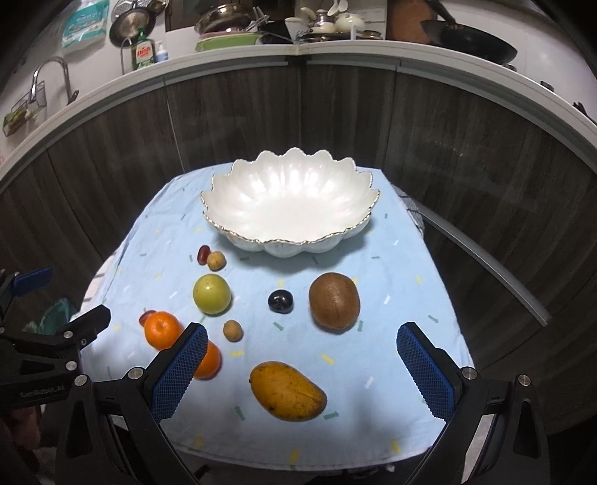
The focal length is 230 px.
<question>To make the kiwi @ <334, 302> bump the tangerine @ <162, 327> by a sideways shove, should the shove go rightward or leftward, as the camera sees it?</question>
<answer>Leftward.</answer>
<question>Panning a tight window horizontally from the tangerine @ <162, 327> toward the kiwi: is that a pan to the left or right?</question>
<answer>Right.</answer>
